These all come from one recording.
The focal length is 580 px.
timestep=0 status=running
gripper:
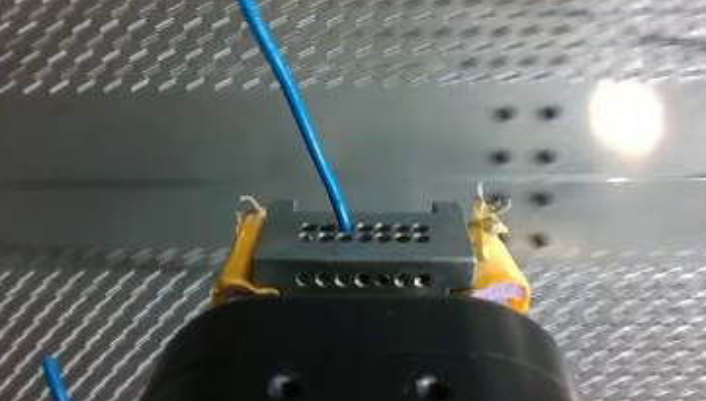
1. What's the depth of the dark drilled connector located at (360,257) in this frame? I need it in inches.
Looks like 4.4 in.
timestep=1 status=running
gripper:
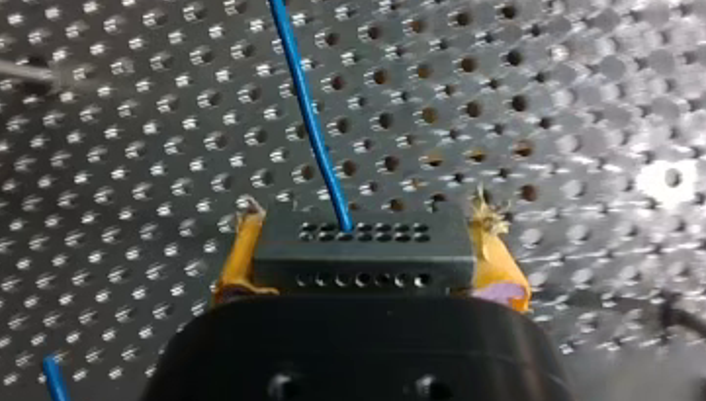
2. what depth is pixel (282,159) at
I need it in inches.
Pixel (282,159) sits about 11.0 in away.
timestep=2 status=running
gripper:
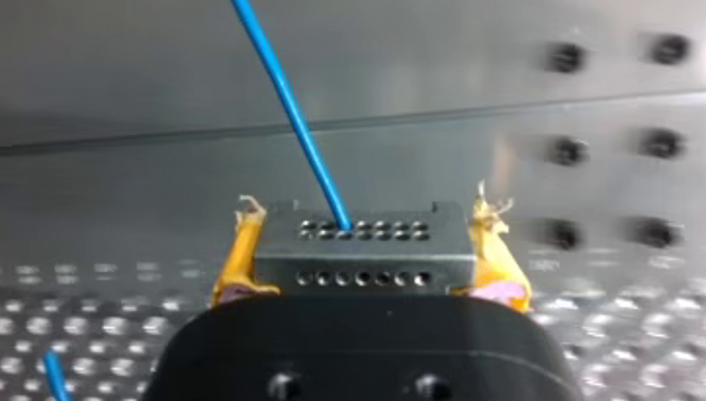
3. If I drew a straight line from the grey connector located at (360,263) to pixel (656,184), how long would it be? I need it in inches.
About 5.3 in.
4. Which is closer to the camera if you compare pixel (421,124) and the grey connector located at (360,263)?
I'd say the grey connector located at (360,263).
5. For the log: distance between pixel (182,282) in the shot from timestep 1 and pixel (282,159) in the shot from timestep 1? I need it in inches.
Roughly 3.1 in in a straight line.
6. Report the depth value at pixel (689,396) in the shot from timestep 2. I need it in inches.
Pixel (689,396) in the shot from timestep 2 sits about 8.4 in away.
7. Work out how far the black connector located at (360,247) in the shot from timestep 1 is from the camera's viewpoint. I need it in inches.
About 4.4 in.
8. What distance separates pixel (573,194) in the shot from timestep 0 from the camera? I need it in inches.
16.4 in from the camera.
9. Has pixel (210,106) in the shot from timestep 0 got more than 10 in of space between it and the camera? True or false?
true
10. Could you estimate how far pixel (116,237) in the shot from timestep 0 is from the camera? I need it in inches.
Close to 17.5 in.
